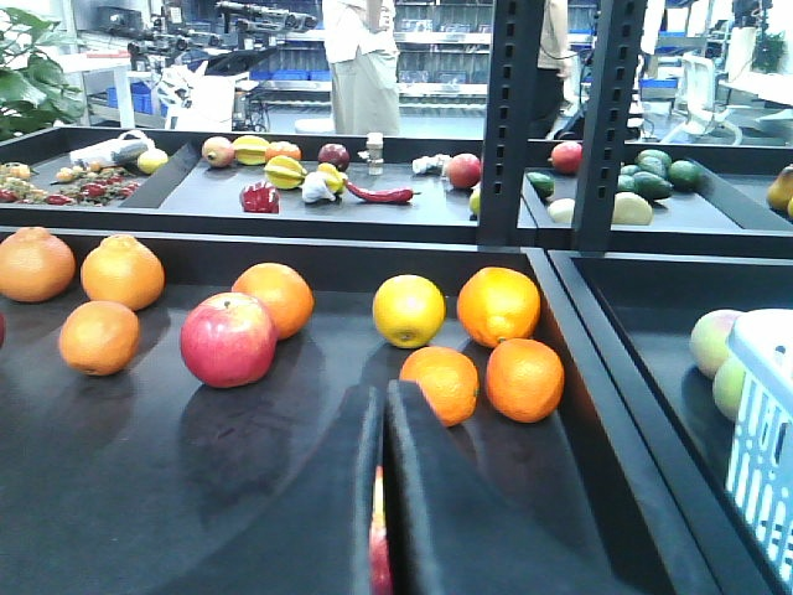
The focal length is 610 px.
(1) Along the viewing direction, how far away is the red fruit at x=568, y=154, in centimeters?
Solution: 148.6
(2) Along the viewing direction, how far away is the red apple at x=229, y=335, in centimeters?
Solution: 58.7
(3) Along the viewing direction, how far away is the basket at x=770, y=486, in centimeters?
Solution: 40.3
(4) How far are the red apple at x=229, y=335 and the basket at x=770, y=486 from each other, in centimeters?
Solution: 44.7
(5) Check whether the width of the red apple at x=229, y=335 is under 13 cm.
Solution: yep
